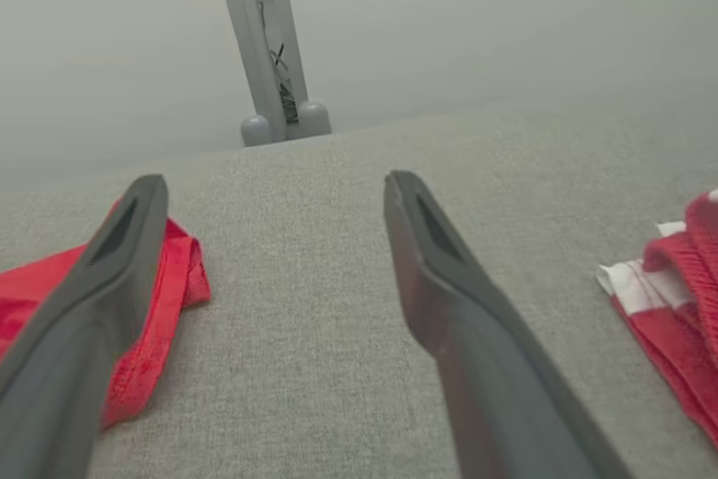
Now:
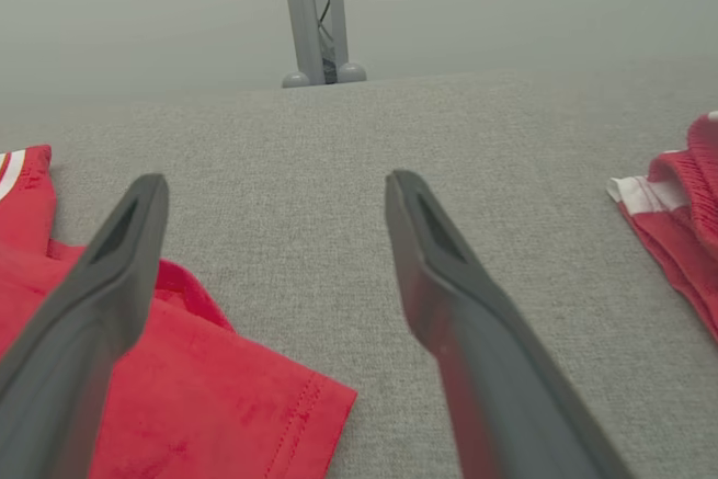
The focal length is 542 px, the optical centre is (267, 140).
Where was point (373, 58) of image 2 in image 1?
[334, 94]
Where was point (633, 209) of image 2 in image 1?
[629, 308]
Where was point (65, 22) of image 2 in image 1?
[1, 82]
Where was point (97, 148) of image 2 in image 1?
[18, 248]
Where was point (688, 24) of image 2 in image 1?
[655, 35]
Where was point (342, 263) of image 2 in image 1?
[293, 405]
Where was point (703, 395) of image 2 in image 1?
out of view
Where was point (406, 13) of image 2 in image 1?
[363, 46]
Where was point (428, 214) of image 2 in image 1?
on the gripper
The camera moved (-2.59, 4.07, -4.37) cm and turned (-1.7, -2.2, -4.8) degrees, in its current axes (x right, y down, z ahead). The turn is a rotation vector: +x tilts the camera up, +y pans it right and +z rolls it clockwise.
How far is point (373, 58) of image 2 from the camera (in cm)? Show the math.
Match in image 1: (334, 94)
Lens distortion: small
With the camera's turn undone = (334, 94) rotated by (1.7, 2.2, 4.8) degrees = (360, 84)
Disparity in y = 84 - 58 = 26 px
Pixels from centre = 84 - 140 = -56 px
Depth = (focal length * move down - pixels from centre * move ahead) / disparity = (542 * 4.07 - (-56) * (-4.37)) / 26 = (2205.94 - 244.72) / 26 = 1961.22 / 26 = 75.4 cm
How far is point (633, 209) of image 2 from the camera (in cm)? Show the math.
Match in image 1: (629, 308)
Lens distortion: small
With the camera's turn undone = (629, 308) rotated by (1.7, 2.2, 4.8) degrees = (641, 326)
Disparity in y = 326 - 209 = 117 px
Pixels from centre = 326 - 140 = 186 px
Depth = (focal length * move down - pixels from centre * move ahead) / disparity = (542 * 4.07 - 186 * (-4.37)) / 117 = (2205.94 - (-812.82)) / 117 = 3018.76 / 117 = 25.8 cm
